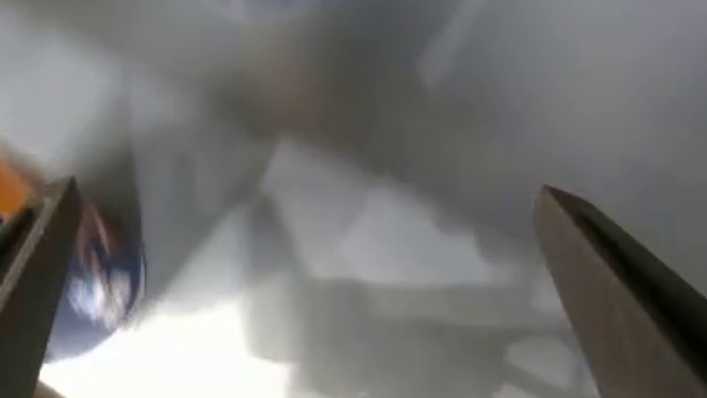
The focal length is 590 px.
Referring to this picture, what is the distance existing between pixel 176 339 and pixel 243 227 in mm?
50

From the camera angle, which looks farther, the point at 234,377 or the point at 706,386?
the point at 234,377

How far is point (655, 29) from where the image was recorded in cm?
25.0

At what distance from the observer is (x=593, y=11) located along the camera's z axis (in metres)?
0.253

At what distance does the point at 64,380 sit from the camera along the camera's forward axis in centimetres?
21.2

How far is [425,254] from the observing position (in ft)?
0.735

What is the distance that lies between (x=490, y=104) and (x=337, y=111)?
0.196ft

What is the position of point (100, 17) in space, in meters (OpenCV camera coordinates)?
(-0.120, -0.086, 0.269)

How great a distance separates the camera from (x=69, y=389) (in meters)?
0.211

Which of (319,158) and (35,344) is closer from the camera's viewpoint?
(35,344)

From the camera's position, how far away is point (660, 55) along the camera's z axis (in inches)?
9.69

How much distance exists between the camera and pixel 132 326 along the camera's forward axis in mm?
219

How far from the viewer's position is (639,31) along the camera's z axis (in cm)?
25.0

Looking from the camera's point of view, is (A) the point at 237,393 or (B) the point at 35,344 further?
(A) the point at 237,393

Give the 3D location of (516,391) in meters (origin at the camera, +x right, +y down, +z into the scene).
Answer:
(0.054, 0.065, 0.207)

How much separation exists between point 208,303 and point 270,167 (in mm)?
59

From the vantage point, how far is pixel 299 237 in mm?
228

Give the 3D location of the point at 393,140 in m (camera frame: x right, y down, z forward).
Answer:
(0.015, -0.023, 0.240)

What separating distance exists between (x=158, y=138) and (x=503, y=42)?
0.147 meters

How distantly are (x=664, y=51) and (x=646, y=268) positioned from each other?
0.579 feet

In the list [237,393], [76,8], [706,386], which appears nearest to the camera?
[706,386]

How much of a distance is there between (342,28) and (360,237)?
9.3 cm

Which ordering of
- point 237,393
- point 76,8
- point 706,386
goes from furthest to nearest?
1. point 76,8
2. point 237,393
3. point 706,386
